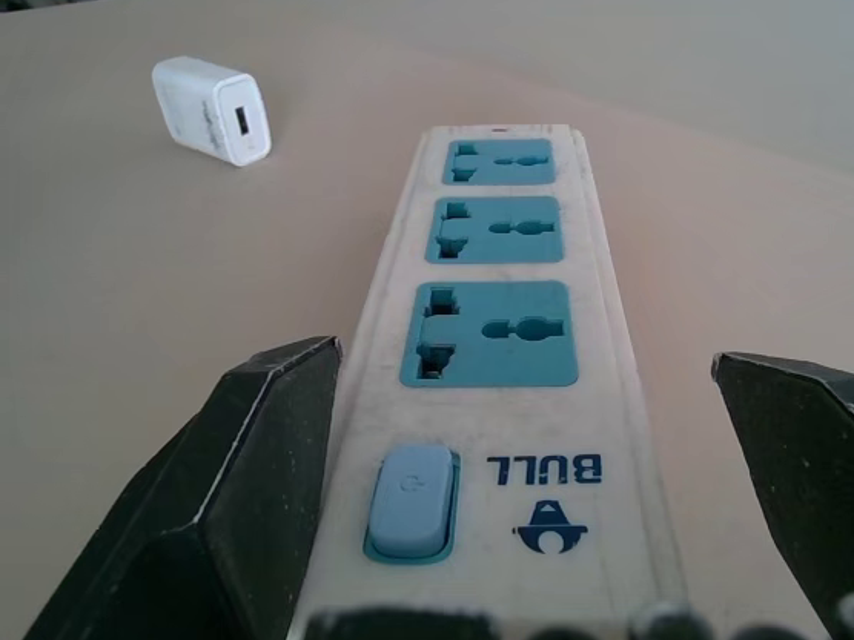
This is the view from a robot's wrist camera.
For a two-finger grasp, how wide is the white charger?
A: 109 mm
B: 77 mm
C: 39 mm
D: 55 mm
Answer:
D: 55 mm
